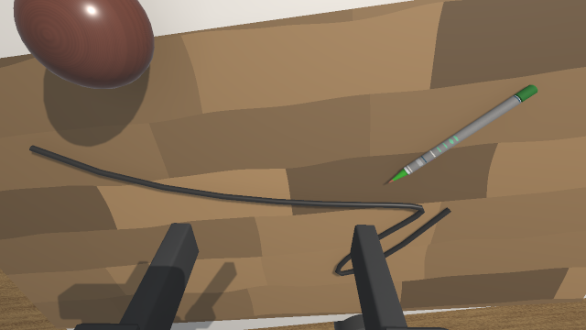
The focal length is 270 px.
In this picture, how far from the camera is the spot at (426,102)? No need to be exact. ~21 cm
Estimate the distance between the camera and the pen located at (468,130). No need to be exact. ~22 cm
Which one is farther, camera-wise: the ball located at (88,39) or the spot at (327,242)? The spot at (327,242)
Can you see whether the spot at (271,60) or the spot at (322,163) is farther from the camera? The spot at (322,163)
